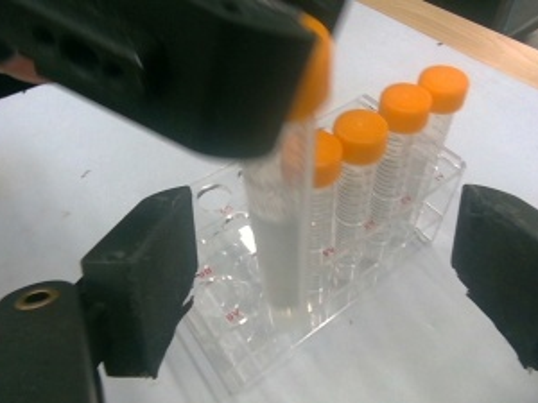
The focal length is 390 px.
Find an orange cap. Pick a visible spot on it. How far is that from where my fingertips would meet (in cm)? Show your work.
Where the fingertips would meet: pixel (328, 237), depth ≈ 11.2 cm
Orange cap: pixel (443, 79), depth ≈ 16.2 cm
Forward = object depth - fingertip depth = 16.2 - 11.2 = 5.0 cm
Right of the fingertips ≈ 5.2 cm
Down from the fingertips ≈ -6.3 cm
Distance = √(forward² + right² + down²) = √(5.0² + 5.2² + (-6.3)²) = 9.6 cm
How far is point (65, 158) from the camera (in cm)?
31.7
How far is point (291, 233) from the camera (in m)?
0.09
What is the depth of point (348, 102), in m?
0.34
